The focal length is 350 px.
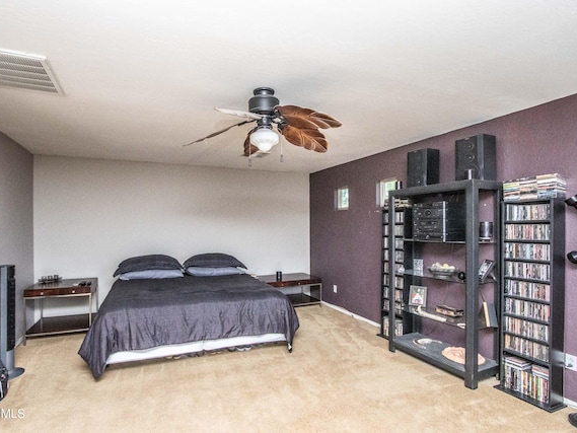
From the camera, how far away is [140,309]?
10.6 feet

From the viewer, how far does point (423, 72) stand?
7.28 ft

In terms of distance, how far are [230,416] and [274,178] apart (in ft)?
13.8

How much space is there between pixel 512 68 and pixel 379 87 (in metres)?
0.78

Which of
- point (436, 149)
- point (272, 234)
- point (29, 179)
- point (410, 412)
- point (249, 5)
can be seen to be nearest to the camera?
point (249, 5)

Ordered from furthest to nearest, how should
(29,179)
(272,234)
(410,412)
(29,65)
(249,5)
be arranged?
(272,234) → (29,179) → (410,412) → (29,65) → (249,5)

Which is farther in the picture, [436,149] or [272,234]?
[272,234]

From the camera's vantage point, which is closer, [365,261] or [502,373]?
[502,373]

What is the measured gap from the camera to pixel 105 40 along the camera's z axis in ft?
5.79

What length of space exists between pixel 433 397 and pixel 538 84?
2.39 m

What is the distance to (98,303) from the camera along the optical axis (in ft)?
16.3

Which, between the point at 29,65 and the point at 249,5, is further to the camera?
the point at 29,65

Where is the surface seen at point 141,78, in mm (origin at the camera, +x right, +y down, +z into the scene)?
(-954, -894, 2262)

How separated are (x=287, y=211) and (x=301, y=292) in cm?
145

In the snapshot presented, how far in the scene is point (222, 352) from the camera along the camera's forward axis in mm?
3678

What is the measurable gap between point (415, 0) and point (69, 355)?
418cm

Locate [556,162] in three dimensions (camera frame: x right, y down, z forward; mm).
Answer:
(2086, -420, 2826)

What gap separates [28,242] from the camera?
173 inches

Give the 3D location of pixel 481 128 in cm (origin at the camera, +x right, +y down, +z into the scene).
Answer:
(180, -82, 336)

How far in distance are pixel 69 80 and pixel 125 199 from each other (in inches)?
121

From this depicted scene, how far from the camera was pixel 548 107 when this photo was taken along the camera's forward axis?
285 cm

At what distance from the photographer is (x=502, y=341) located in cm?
301

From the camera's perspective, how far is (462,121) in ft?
10.8
